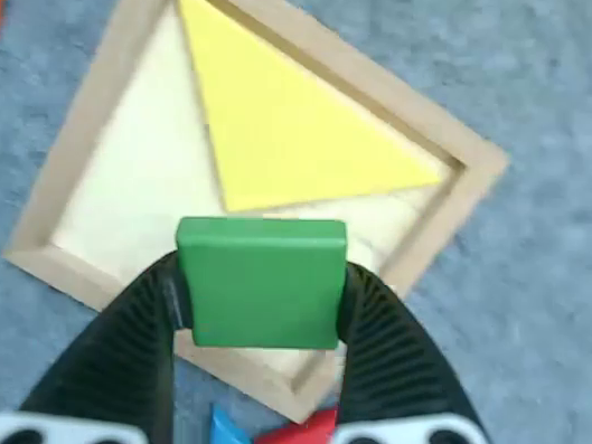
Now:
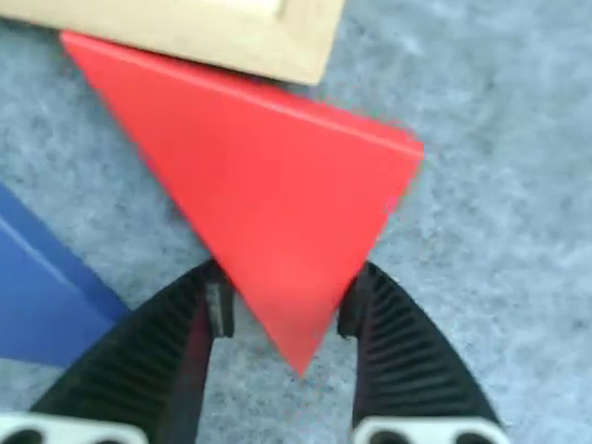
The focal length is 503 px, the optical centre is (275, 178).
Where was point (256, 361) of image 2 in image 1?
out of view
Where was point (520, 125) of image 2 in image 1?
[557, 422]
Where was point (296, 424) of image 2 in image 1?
out of view
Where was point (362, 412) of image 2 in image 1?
on the gripper
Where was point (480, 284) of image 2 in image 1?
out of view
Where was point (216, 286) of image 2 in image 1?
on the gripper
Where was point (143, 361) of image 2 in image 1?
on the gripper
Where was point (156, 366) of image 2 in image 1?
on the gripper
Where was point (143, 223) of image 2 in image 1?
out of view
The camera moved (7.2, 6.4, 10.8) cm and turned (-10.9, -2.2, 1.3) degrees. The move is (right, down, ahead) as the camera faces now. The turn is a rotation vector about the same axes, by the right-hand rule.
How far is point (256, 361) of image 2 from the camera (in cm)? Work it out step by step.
Same point in image 1: out of view, so can't triangulate
Depth by eye: about 13.3 cm
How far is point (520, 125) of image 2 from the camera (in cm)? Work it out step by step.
Same point in image 1: (557, 422)
Lens distortion: small
Corrected for the turn = (557, 422) rotated by (10.9, 2.2, -1.3) degrees = (567, 310)
Shift in y = 310 - 125 = 185 px
Pixels from centre = 310 - 178 = 132 px
Depth = (focal length * move down - pixels from centre * move ahead) / shift = (503 * 6.4 - 132 * 10.8) / 185 = (3219.2 - 1425.6) / 185 = 1793.6 / 185 = 9.7 cm
